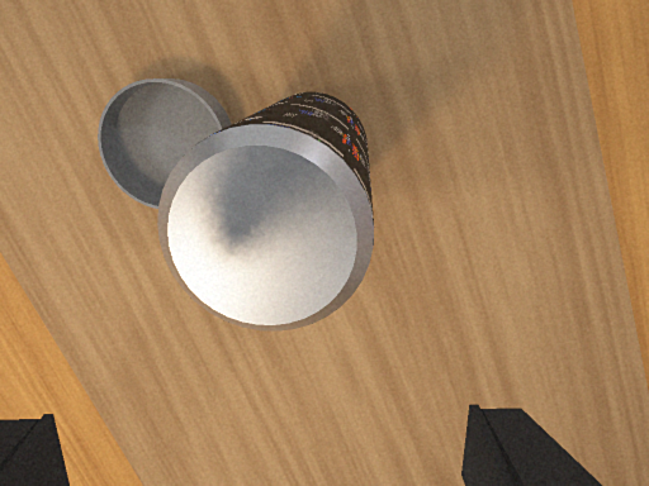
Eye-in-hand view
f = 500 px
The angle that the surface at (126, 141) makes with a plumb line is 90°.
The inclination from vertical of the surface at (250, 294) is 90°.
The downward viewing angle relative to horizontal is 70°.
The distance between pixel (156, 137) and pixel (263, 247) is 15.0 cm.
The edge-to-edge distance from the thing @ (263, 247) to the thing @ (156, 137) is 1.1 cm.
